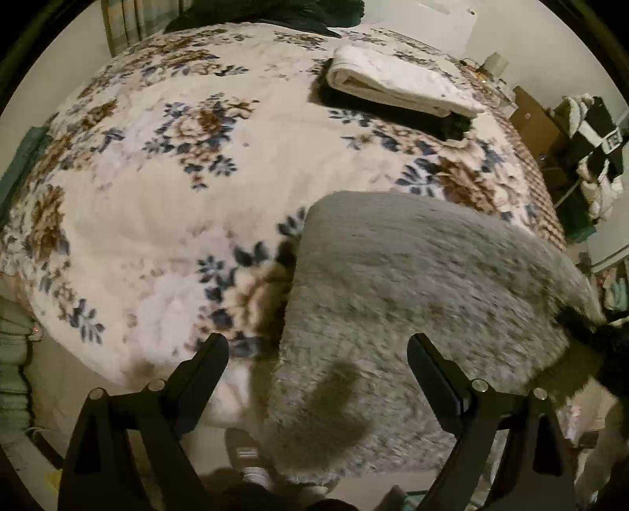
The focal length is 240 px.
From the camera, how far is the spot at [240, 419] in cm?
24.9 cm.

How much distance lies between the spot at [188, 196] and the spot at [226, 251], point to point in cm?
9.8 cm.

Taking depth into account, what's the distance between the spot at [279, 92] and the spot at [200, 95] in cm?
16.5 cm.

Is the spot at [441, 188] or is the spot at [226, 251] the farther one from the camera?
The spot at [441, 188].

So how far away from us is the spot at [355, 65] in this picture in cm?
32.1 cm.

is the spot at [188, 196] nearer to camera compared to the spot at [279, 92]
Yes.

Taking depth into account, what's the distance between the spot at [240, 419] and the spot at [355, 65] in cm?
58.1 cm.

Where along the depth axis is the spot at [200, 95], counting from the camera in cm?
36.0 cm.

